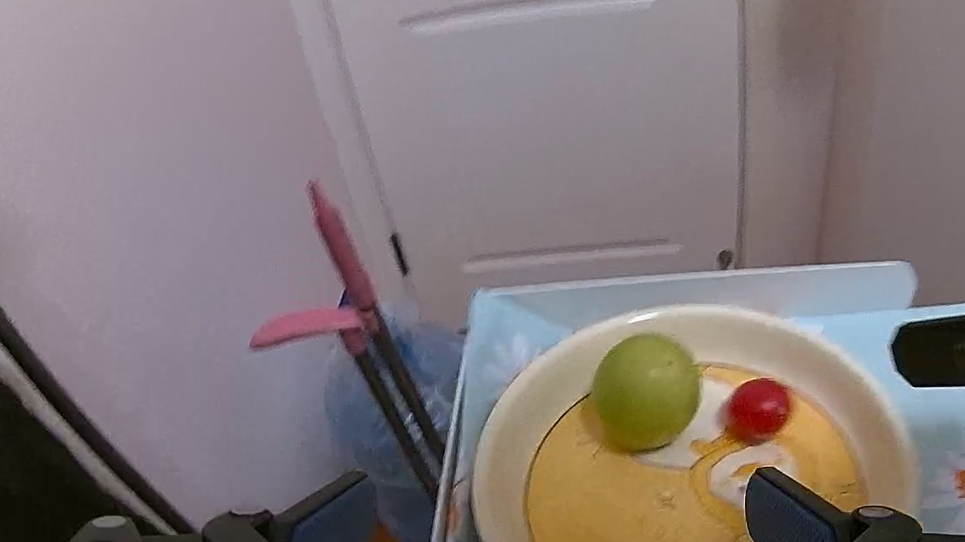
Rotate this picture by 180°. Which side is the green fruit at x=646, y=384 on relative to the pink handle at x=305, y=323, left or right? Left.
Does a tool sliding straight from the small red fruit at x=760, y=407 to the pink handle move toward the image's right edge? No.
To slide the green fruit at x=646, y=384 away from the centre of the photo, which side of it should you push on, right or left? Left.
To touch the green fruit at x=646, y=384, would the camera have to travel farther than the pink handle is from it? No.
